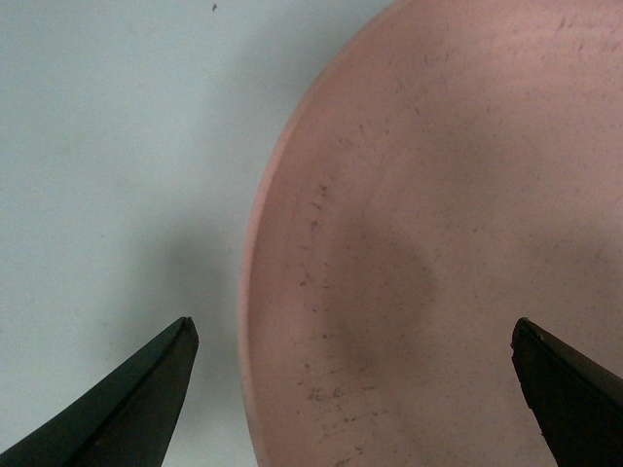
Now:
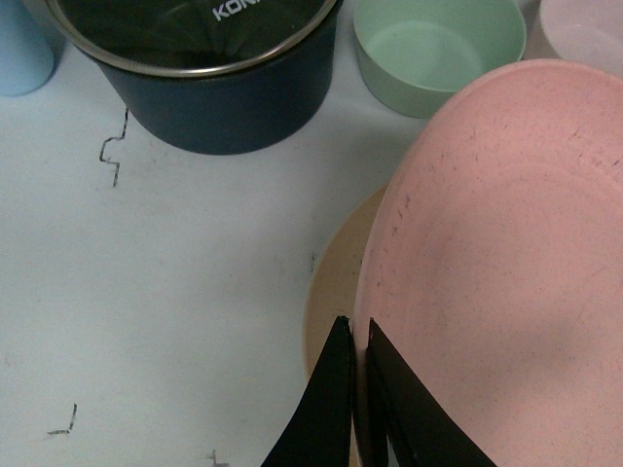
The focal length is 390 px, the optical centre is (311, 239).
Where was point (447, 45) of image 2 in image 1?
out of view
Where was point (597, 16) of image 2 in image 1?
out of view
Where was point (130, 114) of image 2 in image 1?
out of view
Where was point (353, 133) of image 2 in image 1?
out of view
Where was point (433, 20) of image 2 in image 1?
out of view
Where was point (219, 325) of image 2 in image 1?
out of view
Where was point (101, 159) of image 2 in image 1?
out of view
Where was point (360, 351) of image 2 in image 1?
on the gripper
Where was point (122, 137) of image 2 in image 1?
out of view
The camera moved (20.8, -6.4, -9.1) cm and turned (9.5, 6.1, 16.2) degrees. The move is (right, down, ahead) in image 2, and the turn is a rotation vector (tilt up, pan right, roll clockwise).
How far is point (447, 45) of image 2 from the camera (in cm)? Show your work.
In image 1: out of view, so can't triangulate
Depth by eye ≈ 31.1 cm
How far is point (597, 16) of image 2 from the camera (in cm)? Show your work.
In image 1: out of view, so can't triangulate
Depth by eye ≈ 31.4 cm
